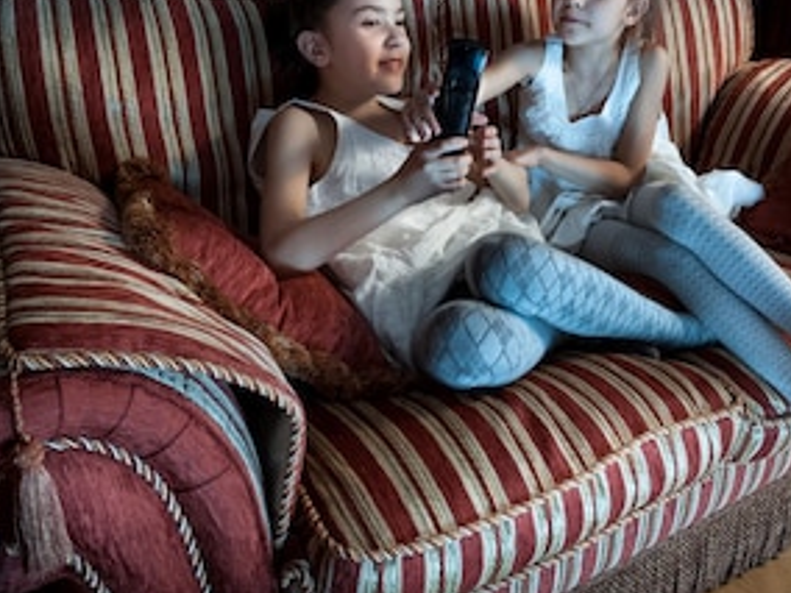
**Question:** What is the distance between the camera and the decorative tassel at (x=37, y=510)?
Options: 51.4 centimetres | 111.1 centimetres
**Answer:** 111.1 centimetres

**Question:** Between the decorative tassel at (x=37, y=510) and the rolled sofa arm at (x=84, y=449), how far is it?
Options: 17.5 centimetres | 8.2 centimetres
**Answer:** 8.2 centimetres

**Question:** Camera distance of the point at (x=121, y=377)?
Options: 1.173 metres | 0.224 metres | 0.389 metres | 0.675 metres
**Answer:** 1.173 metres

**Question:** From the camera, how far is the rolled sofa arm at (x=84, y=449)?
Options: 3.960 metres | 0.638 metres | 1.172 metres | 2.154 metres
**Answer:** 1.172 metres

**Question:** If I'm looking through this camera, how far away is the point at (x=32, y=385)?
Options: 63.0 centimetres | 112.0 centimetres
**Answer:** 112.0 centimetres

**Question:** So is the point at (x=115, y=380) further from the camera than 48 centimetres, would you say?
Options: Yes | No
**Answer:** Yes

